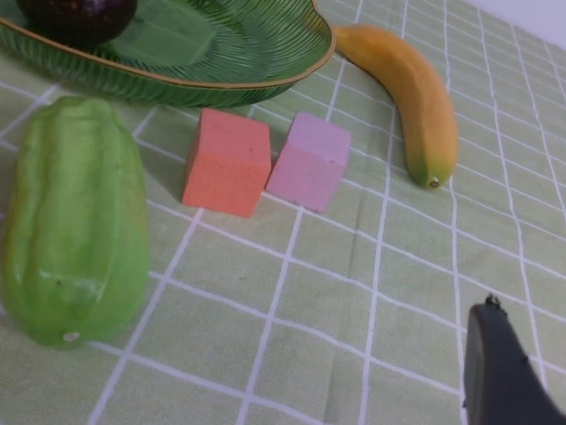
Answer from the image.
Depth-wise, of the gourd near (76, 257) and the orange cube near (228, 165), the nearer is the gourd.
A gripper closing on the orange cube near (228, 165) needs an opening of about 39 mm.
